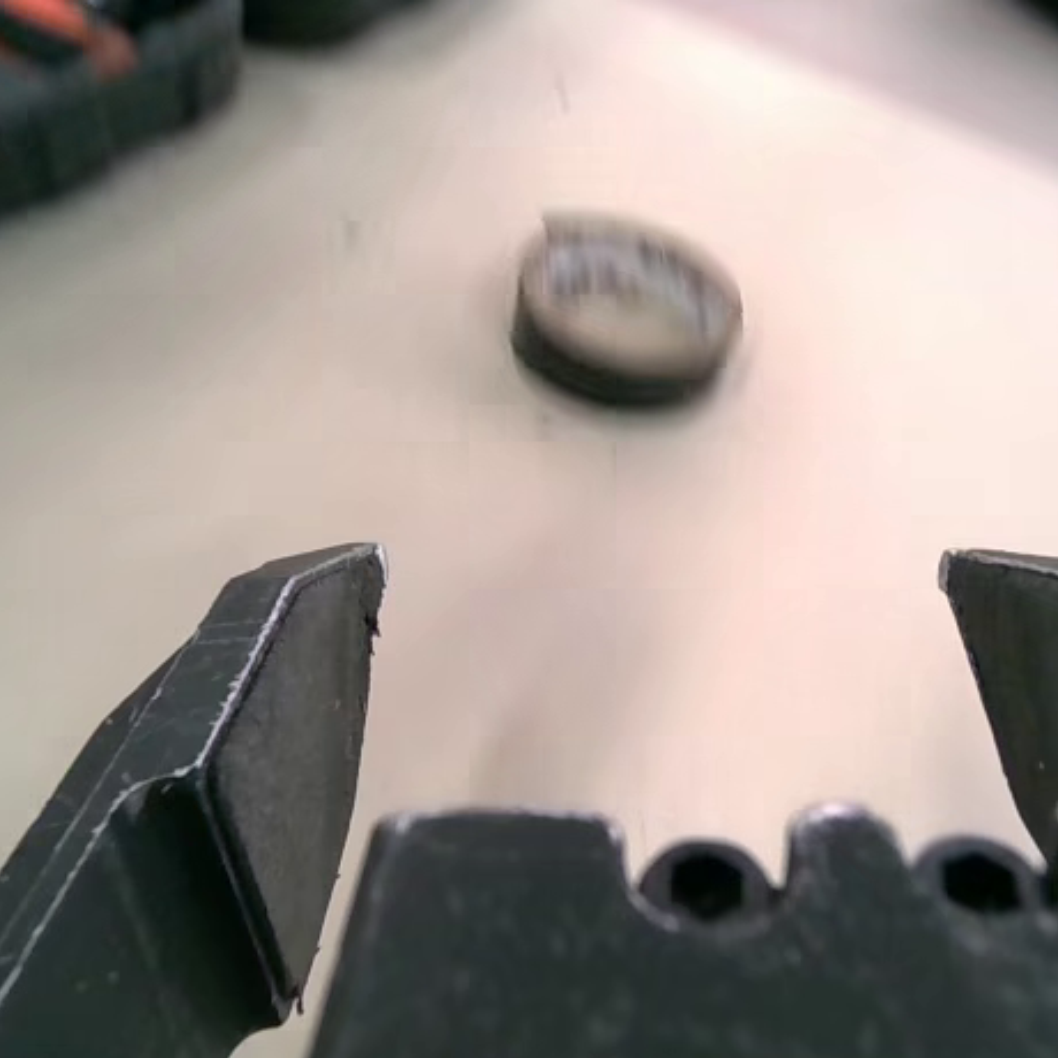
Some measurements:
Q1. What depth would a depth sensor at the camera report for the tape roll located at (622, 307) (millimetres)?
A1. The range from the camera to the tape roll located at (622, 307) is 206 millimetres.

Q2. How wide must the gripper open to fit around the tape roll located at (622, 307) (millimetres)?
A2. The width across the tape roll located at (622, 307) works out to 51 millimetres.

